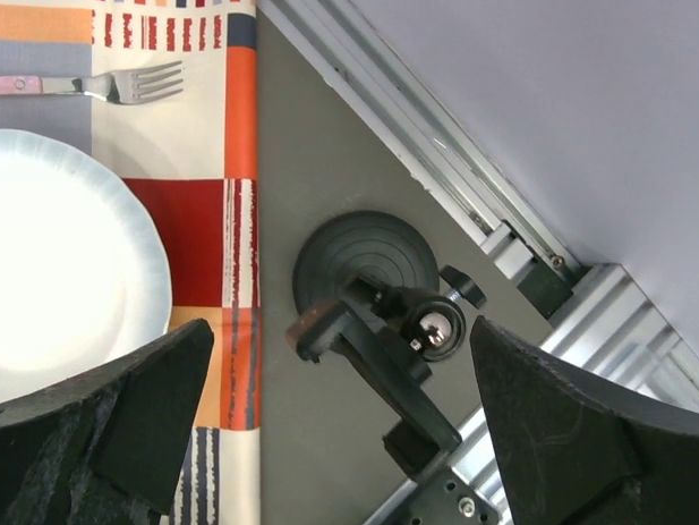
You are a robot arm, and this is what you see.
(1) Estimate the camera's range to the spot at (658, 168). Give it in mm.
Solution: About 247 millimetres.
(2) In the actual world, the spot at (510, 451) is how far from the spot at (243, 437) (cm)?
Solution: Around 26.0 centimetres.
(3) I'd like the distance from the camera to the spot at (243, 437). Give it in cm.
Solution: 32.8 centimetres.
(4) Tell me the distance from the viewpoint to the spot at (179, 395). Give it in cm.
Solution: Maybe 11.9 centimetres.
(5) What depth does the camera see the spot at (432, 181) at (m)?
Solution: Roughly 0.353 metres from the viewpoint.
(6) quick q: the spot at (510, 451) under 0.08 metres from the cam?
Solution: No.
